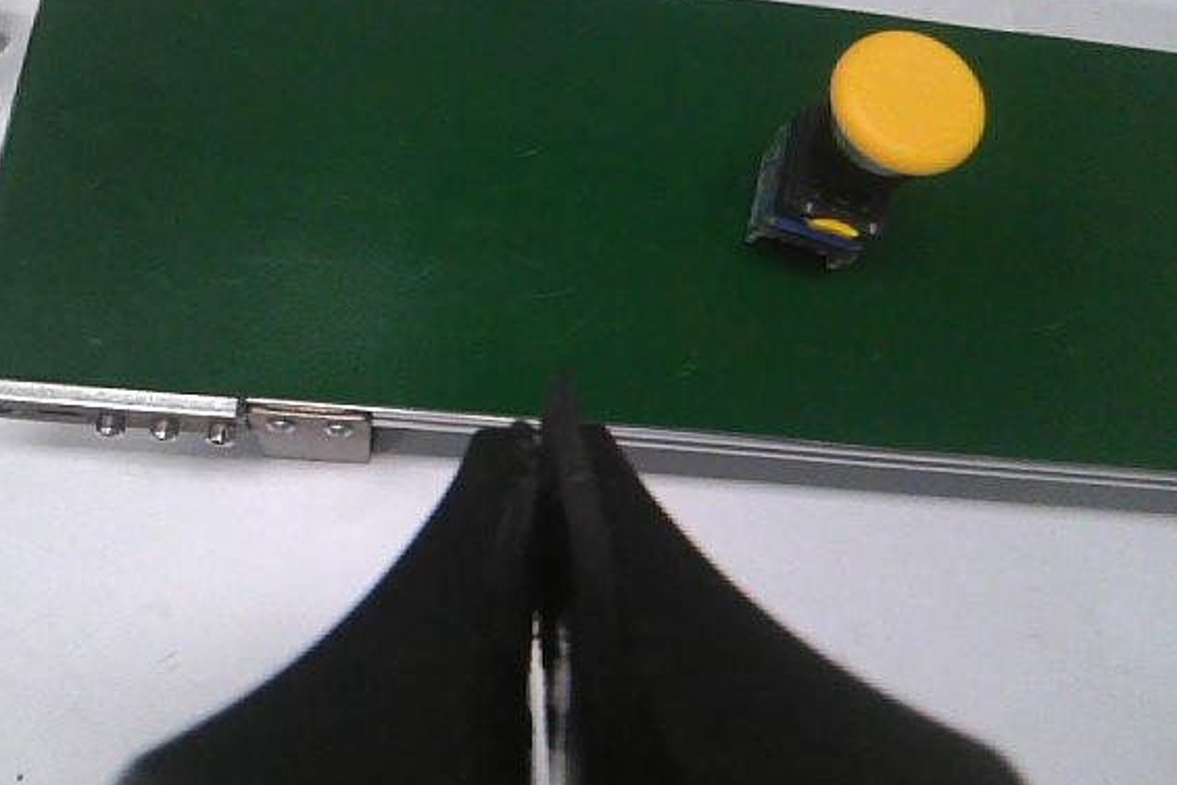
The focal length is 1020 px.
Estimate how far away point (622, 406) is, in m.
0.29
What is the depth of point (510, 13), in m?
0.33
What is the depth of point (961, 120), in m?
0.24
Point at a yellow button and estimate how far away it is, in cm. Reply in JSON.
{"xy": [904, 97], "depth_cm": 24.3}
